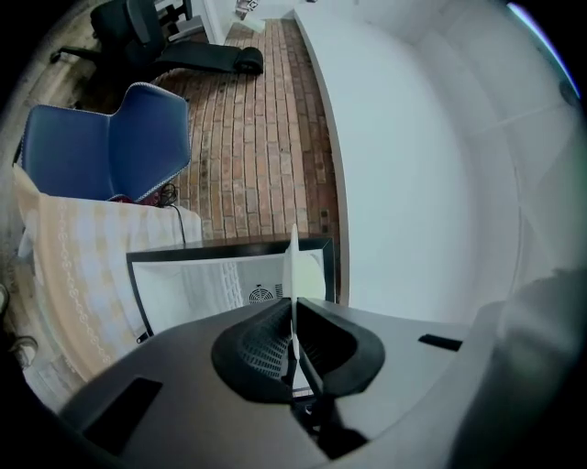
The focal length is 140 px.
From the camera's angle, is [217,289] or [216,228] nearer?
[217,289]

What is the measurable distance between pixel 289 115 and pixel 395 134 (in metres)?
0.57

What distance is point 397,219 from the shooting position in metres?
0.55

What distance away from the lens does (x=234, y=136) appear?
0.59 m

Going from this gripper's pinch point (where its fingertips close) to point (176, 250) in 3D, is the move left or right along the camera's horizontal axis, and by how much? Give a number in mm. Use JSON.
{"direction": "left", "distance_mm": 218}

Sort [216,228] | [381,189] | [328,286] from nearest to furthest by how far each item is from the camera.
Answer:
[328,286] < [381,189] < [216,228]

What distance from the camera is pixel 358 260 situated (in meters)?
0.54

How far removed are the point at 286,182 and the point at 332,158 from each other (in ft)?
0.91

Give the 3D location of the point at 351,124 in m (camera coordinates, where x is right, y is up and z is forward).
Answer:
(0.275, 0.495, 0.513)

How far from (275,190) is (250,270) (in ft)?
1.25

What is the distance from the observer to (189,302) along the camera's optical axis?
377mm

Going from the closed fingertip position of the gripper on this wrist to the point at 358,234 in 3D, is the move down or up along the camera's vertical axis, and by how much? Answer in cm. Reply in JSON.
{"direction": "up", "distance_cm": 4.2}

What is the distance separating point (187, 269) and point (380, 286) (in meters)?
0.79

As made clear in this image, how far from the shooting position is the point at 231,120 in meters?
0.58

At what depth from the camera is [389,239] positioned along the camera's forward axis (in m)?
0.55

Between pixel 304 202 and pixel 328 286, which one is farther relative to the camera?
pixel 304 202

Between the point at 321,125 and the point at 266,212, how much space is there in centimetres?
56.3

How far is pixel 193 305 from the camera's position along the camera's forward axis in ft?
1.28

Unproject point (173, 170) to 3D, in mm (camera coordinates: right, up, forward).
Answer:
(-429, 221, 389)

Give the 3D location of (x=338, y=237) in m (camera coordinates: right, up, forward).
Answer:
(0.236, -0.032, 0.672)

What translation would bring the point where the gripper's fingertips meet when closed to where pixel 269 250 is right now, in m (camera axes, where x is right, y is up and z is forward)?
(-0.046, 0.022, 0.116)

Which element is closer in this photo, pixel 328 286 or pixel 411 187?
pixel 328 286

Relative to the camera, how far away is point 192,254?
212mm

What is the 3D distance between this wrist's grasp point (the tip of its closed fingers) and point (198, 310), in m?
0.50

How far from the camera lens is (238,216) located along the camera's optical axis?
0.62 m

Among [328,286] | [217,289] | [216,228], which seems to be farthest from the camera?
[216,228]

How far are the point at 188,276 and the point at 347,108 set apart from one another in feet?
3.18
